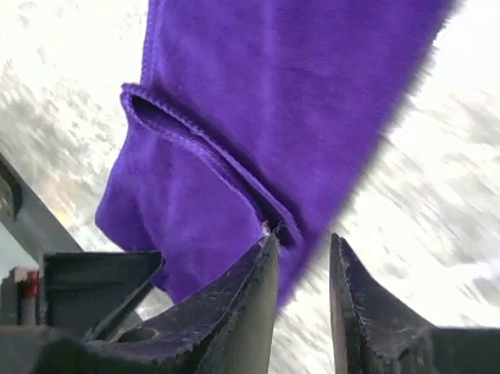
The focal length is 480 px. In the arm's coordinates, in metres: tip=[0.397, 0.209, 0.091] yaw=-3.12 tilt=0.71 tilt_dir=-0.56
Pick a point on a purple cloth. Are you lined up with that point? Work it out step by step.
Purple cloth: at (298, 11)
Where the gripper would land, going straight down: (414, 161)
Gap right in the picture ~ -0.057 m
Gap up in the picture ~ 0.056 m
Picture right, in the arm's axes = (cos(yaw), sin(yaw)) = (cos(-3.12), sin(-3.12)) = (-1.000, -0.022)
Picture up, in the arm's axes = (-sin(yaw), cos(yaw)) = (0.022, -1.000)
Move = gap right * picture right + gap up * picture up = -0.057 * (-1.000, -0.022) + 0.056 * (0.022, -1.000) = (0.058, -0.055) m
Goal = tip + move = (0.397, 0.209) + (0.058, -0.055) = (0.455, 0.154) m
Distance to move = sqrt(0.058**2 + (-0.055)**2) = 0.080 m
Lined up (within 0.02 m)? 0.080 >= 0.02, so no
